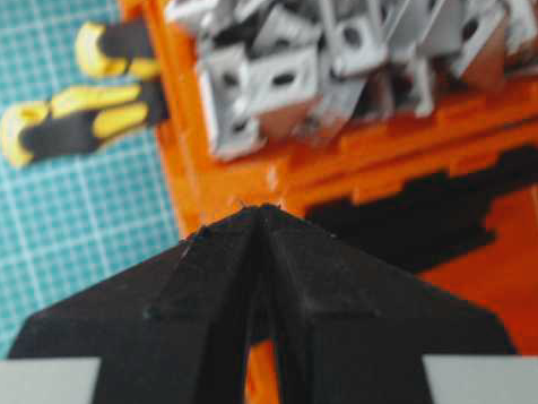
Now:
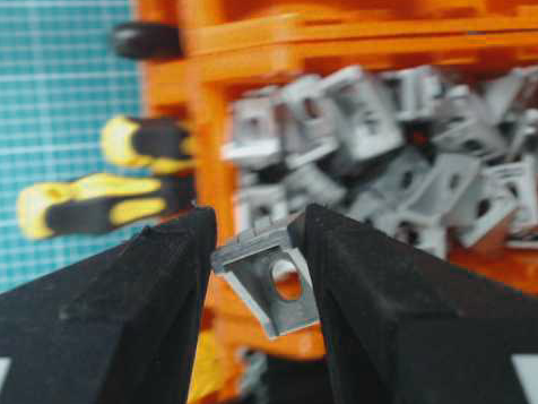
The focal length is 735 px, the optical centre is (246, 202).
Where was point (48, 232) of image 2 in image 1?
[29, 155]
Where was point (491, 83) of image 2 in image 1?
out of view
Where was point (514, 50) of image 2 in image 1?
out of view
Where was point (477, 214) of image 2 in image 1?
[463, 37]
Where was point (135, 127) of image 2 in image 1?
[100, 30]
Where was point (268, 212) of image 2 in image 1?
[234, 80]
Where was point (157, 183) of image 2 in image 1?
[136, 89]
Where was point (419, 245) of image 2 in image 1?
[409, 86]
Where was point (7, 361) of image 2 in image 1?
on the gripper
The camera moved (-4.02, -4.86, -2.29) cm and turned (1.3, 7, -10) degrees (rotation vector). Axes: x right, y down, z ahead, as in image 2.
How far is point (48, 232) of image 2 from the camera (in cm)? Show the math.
Match in image 1: (29, 155)
Lens distortion: small
Corrected for the turn = (29, 155) rotated by (-1.3, -7, 10) degrees = (-61, 123)
Shift in x = -61 - 48 = -109 px
Pixels from centre = -61 - 246 = -307 px
Depth = (focal length · move right - pixels from centre · move ahead) / shift = (735 · (-4.02) - (-307) · (-2.29)) / (-109) = (-2954.7 - 703.03) / (-109) = -3657.73 / (-109) = 33.6 cm
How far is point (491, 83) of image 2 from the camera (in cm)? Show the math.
Match in image 1: out of view, so can't triangulate
Estimated depth ≈ 31.1 cm
